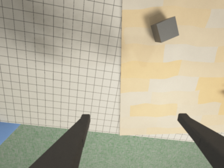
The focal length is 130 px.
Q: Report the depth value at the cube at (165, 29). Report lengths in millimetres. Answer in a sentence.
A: Along the camera's viewing axis, the cube at (165, 29) is 165 mm out.
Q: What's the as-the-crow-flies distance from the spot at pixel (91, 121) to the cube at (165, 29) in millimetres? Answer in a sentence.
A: The distance separating the spot at pixel (91, 121) and the cube at (165, 29) is roughly 193 mm.
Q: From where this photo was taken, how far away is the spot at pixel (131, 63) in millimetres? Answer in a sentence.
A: Relative to the camera, the spot at pixel (131, 63) sits at a depth of 204 mm.
